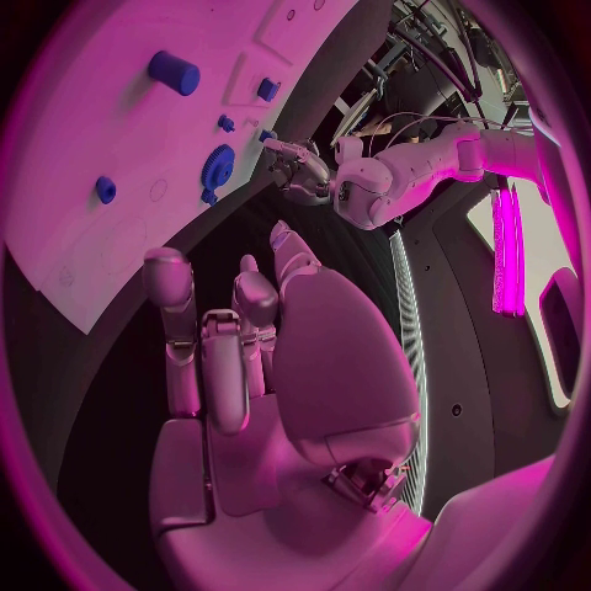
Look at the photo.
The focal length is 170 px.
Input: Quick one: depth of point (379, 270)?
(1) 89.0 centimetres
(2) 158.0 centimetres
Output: (2)
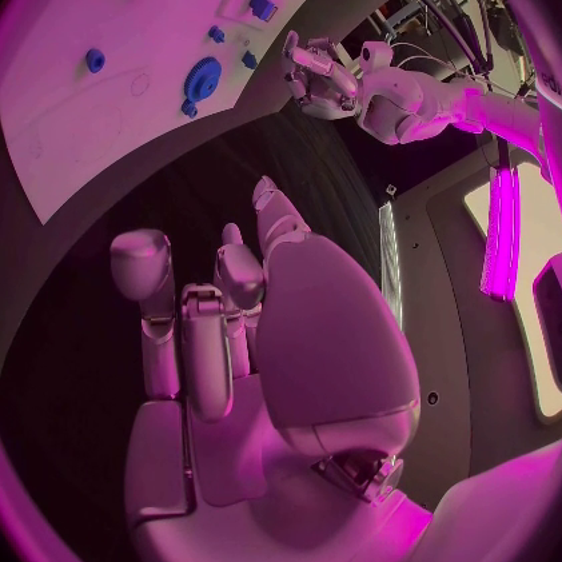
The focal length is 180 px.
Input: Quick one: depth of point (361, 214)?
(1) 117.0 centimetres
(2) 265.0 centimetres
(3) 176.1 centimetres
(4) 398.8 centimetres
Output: (3)
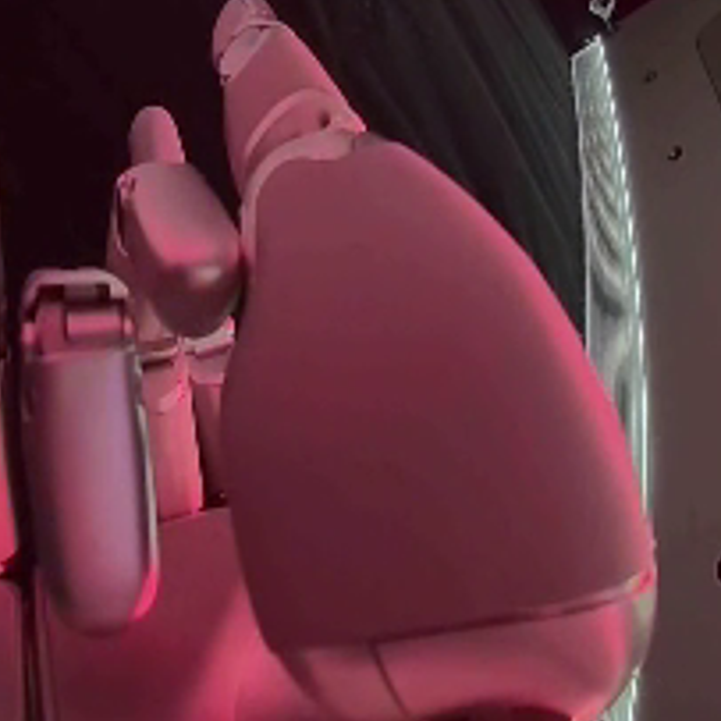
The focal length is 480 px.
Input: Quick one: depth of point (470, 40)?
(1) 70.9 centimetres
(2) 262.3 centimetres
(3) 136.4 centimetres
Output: (3)
